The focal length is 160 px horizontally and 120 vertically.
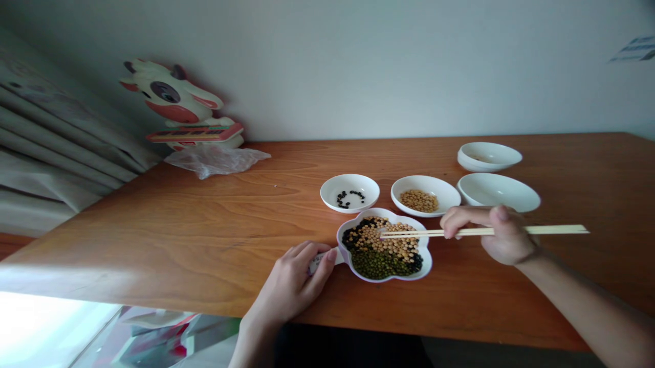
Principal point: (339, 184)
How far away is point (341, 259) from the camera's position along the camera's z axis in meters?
0.231

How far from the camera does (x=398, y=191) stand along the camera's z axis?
34.0 cm

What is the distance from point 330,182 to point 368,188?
82mm

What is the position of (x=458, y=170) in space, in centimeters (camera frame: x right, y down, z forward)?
(31.2, -5.0, 41.8)

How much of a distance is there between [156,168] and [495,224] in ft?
2.956

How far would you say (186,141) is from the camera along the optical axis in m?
0.498

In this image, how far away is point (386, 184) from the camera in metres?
0.388

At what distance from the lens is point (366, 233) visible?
28.9 cm

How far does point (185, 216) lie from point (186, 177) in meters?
0.221

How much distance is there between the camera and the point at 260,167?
0.490 m

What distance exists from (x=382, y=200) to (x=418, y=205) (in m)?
0.073

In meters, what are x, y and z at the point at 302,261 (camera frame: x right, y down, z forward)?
(-0.050, 0.136, 0.212)

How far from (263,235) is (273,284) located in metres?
0.132

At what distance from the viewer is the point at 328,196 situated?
0.332m

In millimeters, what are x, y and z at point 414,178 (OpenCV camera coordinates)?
(153, -18, 326)

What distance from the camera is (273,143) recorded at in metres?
0.606

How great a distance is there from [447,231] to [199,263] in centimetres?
40.3

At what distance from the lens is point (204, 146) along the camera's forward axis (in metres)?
0.503
